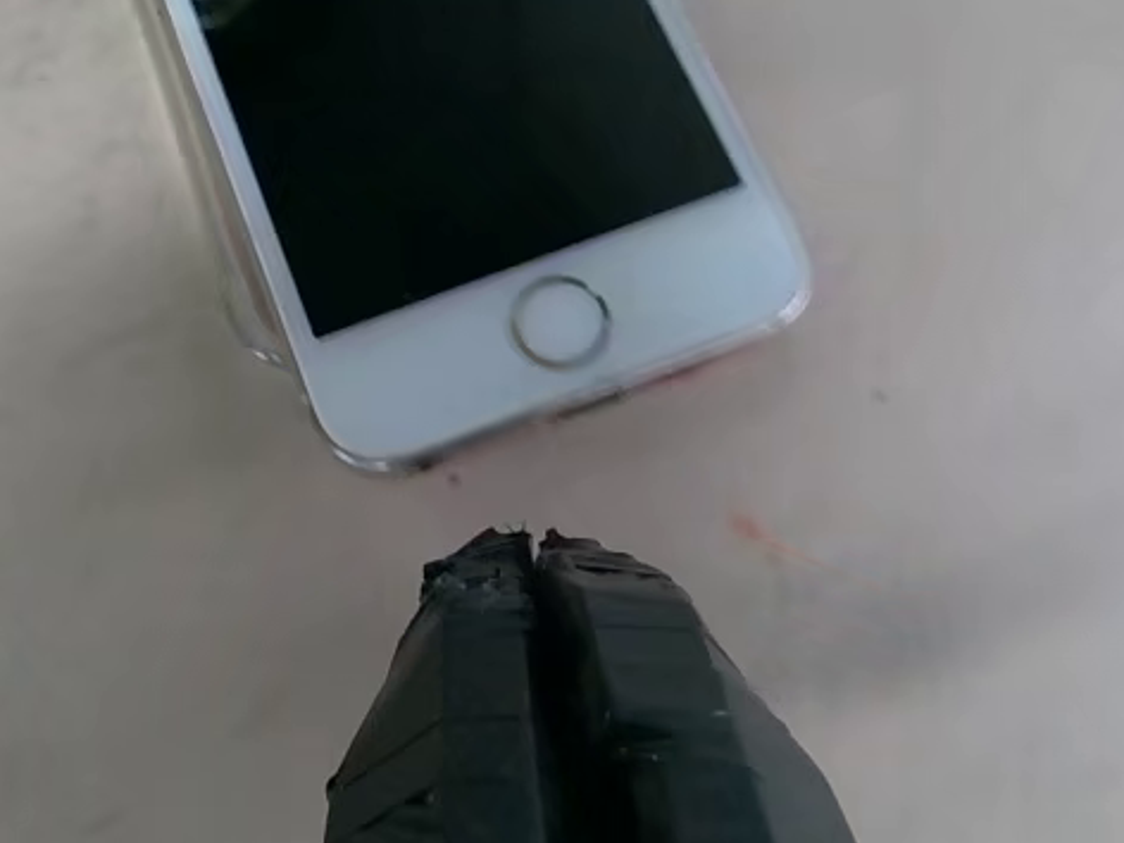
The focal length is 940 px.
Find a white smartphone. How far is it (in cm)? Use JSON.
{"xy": [503, 213], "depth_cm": 11.3}
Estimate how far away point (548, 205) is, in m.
0.114
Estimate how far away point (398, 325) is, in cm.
11.1
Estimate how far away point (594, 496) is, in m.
0.112
